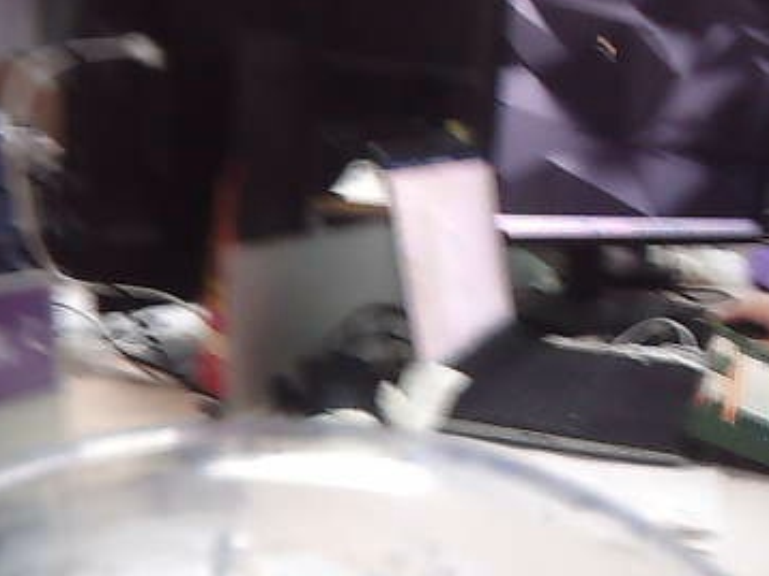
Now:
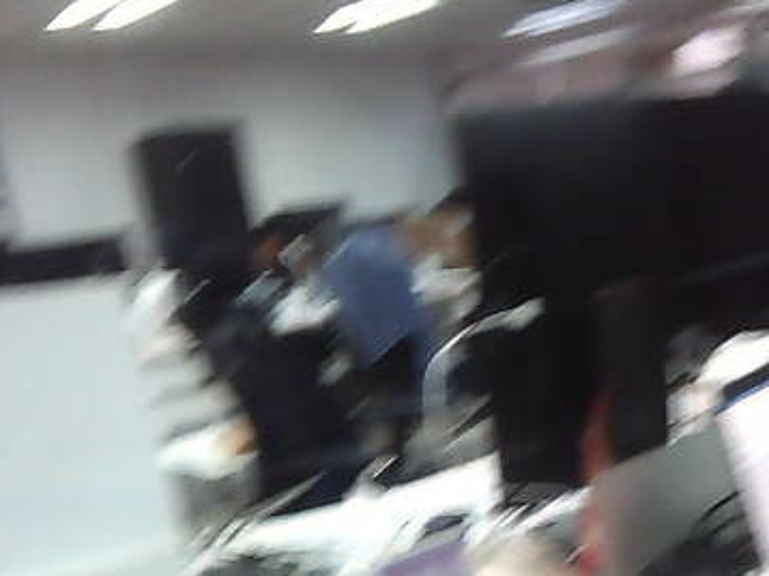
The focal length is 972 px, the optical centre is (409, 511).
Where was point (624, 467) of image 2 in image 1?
[256, 252]
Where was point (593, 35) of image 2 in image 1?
out of view
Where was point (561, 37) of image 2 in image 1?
out of view
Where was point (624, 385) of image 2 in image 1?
[257, 159]
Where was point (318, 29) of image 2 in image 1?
out of view
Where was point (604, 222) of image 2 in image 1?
out of view
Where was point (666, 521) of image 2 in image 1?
[304, 326]
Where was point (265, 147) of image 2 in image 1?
out of view
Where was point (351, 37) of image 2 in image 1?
out of view
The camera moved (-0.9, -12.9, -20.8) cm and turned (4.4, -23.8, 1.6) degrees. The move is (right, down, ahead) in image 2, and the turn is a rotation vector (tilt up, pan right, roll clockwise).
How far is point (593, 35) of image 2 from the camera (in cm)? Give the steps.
Same point in image 1: out of view, so can't triangulate
Estimated depth ≈ 627.9 cm
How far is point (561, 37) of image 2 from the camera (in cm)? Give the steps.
Same point in image 1: out of view, so can't triangulate
Estimated depth ≈ 627.8 cm
